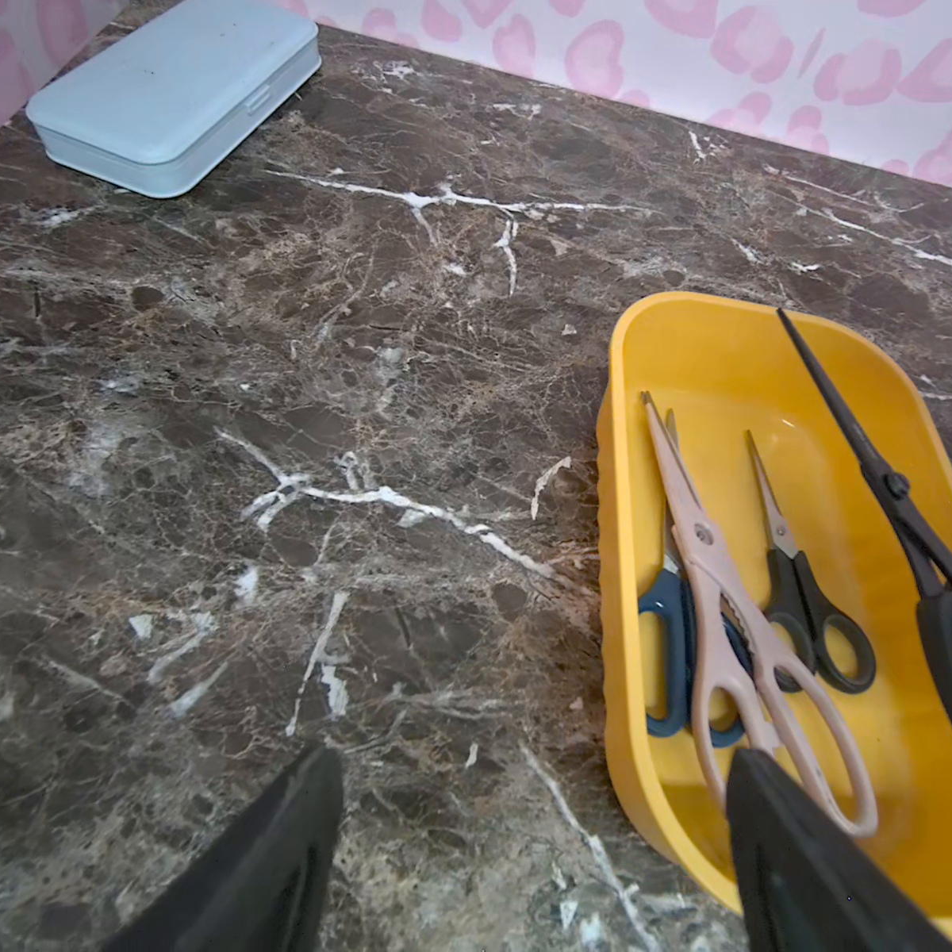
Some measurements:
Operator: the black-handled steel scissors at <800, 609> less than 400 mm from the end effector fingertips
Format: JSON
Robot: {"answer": true}
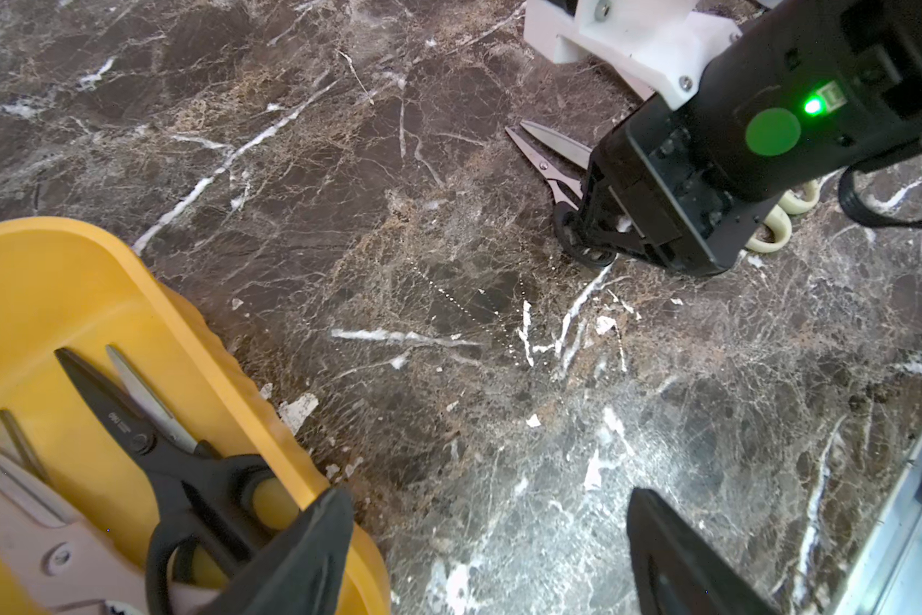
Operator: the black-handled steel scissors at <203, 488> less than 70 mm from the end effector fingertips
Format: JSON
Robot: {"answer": false}
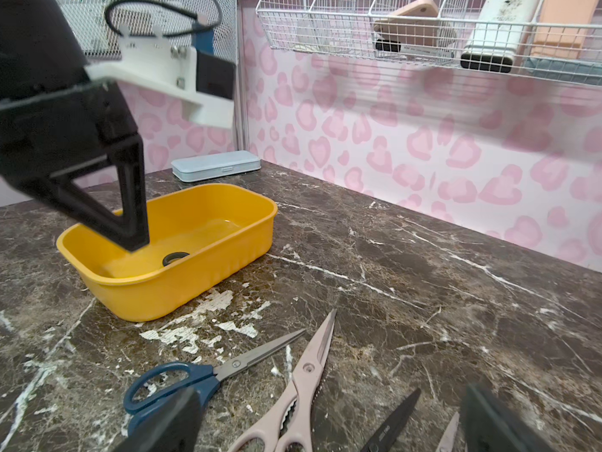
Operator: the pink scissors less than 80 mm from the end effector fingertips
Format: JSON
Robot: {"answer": false}
